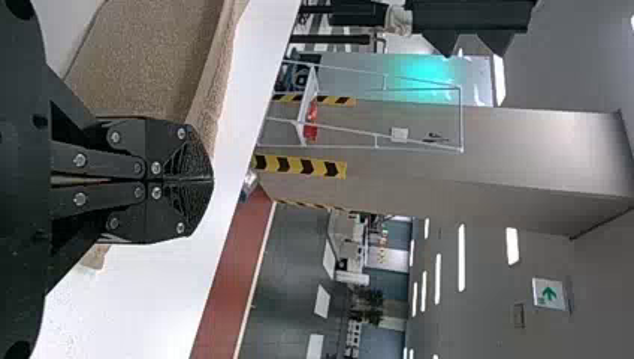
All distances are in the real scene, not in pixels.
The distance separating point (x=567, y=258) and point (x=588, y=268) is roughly 0.31 m.
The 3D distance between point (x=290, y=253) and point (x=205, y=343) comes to 2.06 m.
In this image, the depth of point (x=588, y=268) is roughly 2.49 m.
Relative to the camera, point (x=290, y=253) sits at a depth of 4.32 m.
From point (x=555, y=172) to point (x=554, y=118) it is 0.45 m.
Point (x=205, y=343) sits 2.31 m from the camera.
